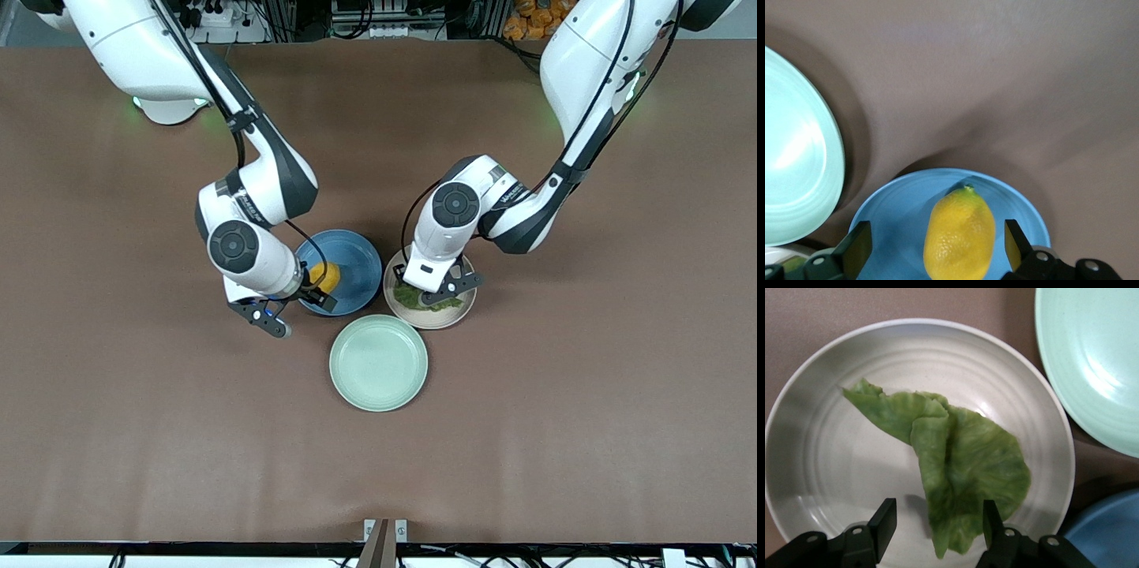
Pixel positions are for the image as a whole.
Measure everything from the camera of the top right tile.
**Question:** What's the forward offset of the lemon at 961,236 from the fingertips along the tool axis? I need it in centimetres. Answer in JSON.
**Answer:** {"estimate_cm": 1.2}

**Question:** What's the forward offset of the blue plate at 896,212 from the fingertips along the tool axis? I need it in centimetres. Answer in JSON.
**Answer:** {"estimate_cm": 6.7}

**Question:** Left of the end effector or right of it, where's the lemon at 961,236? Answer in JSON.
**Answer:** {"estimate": "right"}

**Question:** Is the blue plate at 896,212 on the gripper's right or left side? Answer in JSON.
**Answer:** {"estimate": "left"}

